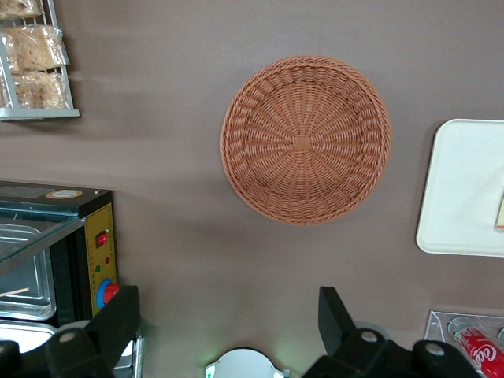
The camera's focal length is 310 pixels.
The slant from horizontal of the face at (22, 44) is 5°.
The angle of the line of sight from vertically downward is 15°.
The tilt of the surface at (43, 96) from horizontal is 14°.
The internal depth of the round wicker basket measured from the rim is 4.6 cm.
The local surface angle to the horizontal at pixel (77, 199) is 89°.
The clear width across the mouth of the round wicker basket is 27.5 cm.
